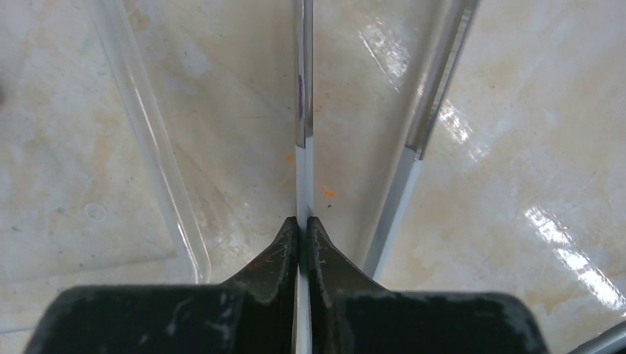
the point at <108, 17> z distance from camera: 5.2 inches
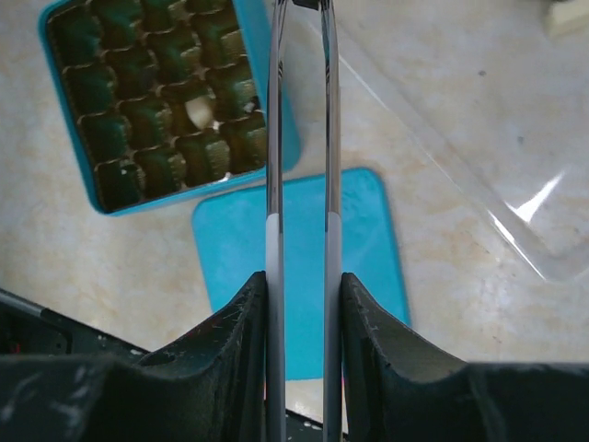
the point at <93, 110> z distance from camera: 14.2 inches
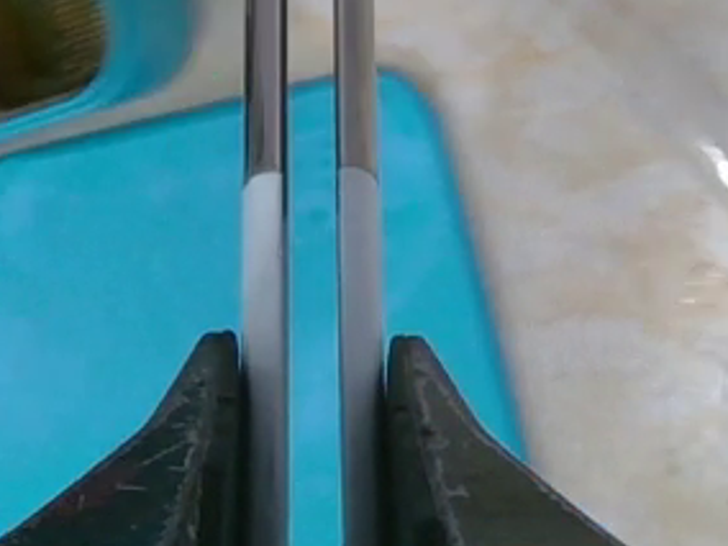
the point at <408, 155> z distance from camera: 12.8 inches
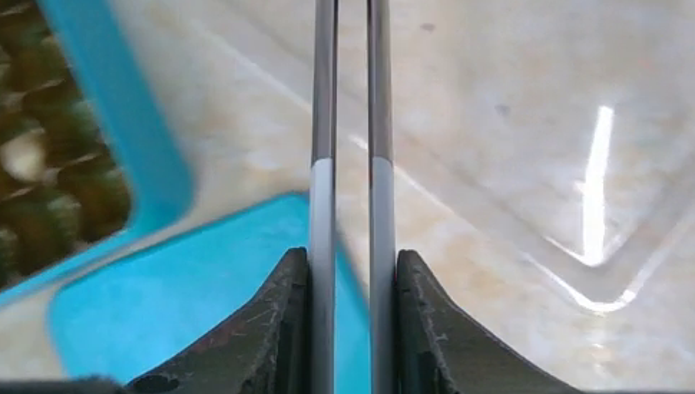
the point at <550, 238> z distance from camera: 12.9 inches
